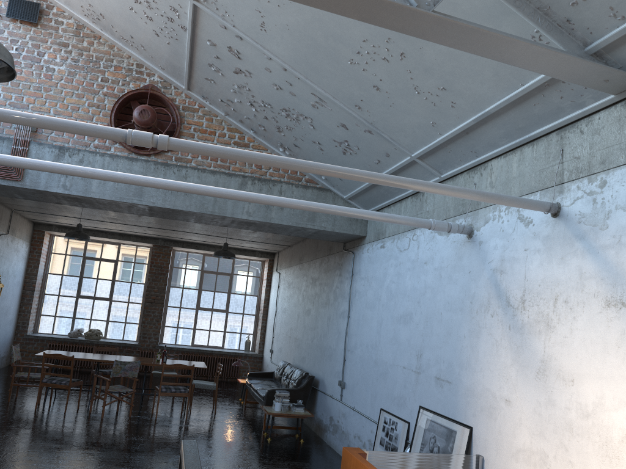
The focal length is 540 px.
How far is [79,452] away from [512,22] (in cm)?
712

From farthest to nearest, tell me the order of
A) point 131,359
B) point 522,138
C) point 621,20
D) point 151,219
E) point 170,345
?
point 170,345 → point 151,219 → point 131,359 → point 522,138 → point 621,20

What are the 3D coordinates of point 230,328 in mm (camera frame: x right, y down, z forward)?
(-2559, 2920, 16871)

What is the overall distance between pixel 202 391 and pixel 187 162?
7.21 m

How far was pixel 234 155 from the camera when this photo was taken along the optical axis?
367 cm

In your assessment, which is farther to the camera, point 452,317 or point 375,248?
point 375,248

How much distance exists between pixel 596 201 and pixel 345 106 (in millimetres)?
2941

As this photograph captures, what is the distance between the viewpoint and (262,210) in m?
8.24

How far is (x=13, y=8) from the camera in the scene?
7.72 metres

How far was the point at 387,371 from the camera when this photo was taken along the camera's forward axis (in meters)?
7.09

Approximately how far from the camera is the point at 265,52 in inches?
230

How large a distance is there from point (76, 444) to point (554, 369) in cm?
643

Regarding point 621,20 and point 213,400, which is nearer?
point 621,20

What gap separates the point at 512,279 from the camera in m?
4.74

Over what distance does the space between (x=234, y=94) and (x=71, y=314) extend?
36.5ft

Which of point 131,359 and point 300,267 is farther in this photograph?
point 300,267

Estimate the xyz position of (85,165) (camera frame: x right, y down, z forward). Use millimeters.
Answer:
(-3224, -974, 7677)

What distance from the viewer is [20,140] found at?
24.5 feet

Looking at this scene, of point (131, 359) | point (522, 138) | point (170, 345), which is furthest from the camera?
point (170, 345)

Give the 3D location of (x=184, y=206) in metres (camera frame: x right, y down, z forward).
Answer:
(-1.89, -0.42, 7.96)

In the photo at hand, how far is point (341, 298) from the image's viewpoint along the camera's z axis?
946cm

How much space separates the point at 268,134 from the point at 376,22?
475 centimetres

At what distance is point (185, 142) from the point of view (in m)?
3.60
